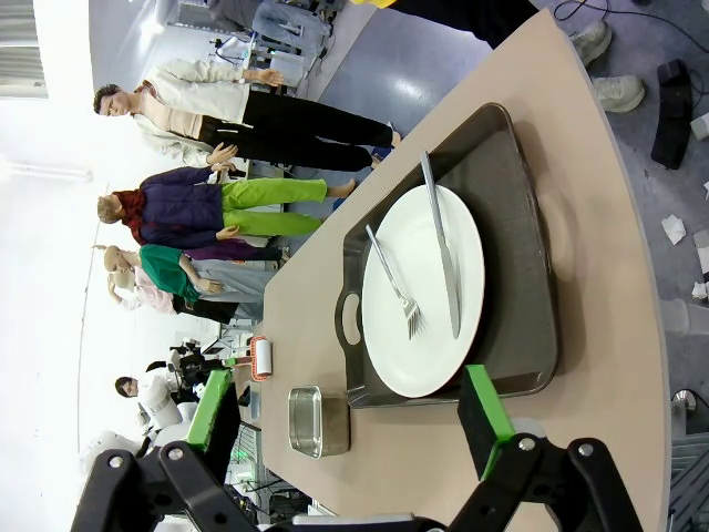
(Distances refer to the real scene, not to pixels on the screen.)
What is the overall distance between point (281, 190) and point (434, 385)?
230.7 centimetres

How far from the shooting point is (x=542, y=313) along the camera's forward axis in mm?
329

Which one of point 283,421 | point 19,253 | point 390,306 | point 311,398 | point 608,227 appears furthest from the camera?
point 19,253

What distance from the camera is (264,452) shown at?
1.153 metres

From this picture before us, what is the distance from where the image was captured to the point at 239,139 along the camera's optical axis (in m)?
1.966

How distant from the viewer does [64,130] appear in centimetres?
330.3

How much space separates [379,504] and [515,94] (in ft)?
1.872

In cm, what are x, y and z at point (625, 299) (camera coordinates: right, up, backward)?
(20.4, -2.1, -25.7)

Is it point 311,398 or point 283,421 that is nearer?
point 311,398

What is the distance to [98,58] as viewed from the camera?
2790 mm

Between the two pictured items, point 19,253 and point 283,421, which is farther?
point 19,253

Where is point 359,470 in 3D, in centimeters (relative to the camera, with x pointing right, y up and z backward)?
(0.5, -32.0, -59.6)

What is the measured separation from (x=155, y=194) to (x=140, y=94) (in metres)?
0.726

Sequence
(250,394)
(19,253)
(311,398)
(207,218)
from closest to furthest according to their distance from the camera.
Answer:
(311,398), (250,394), (207,218), (19,253)

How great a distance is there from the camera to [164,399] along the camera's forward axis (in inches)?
42.25

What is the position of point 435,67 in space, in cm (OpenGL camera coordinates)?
(43.2, 111.6, -196.1)

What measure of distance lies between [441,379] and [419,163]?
0.273 meters

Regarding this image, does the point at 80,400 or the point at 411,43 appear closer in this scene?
the point at 411,43

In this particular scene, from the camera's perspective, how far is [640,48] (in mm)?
919

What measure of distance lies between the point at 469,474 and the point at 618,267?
0.853 ft

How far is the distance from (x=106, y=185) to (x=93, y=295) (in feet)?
4.373

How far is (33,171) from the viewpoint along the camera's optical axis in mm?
3483

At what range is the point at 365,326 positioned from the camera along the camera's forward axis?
1.921 feet
